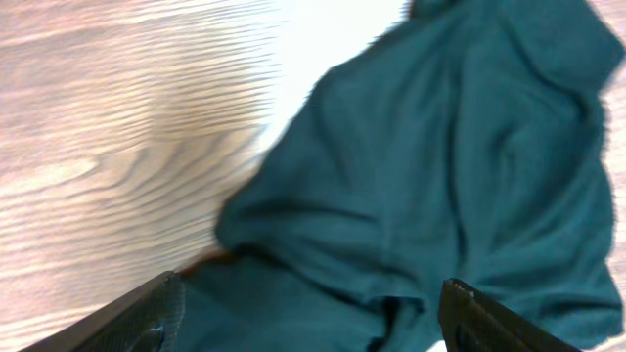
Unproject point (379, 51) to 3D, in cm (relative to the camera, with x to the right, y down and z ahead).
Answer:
(4.8, -9.4, 23.5)

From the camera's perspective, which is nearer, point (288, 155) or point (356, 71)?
point (356, 71)

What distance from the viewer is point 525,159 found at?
0.274 metres

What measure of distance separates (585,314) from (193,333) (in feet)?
1.212

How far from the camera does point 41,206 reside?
248mm

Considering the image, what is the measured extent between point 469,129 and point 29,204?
0.357 m

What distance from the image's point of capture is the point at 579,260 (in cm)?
30.4

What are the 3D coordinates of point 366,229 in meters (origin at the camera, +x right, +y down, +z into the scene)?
(0.043, 0.043, 0.265)

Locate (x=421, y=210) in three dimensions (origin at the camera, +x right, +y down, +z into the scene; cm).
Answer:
(9.0, 2.8, 26.9)

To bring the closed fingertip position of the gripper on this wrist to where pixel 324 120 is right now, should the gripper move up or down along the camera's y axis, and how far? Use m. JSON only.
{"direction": "up", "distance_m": 0.077}

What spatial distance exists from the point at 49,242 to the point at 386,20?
323 mm

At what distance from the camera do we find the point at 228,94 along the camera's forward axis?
0.246 m

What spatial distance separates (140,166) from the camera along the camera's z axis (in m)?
0.250

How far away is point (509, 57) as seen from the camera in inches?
9.95

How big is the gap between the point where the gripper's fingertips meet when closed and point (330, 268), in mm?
173

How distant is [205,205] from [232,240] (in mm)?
36

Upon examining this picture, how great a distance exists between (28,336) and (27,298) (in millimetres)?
36

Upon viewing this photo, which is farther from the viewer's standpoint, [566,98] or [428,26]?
[566,98]

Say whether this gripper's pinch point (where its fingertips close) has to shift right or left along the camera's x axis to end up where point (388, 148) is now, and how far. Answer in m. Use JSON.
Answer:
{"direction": "right", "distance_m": 0.059}

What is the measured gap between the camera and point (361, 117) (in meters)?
0.239

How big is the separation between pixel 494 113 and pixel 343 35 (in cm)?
13.8

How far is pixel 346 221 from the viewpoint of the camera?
0.260 metres

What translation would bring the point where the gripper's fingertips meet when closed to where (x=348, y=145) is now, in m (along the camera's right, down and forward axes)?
(0.027, -0.058, 0.147)

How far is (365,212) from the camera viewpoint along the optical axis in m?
0.262
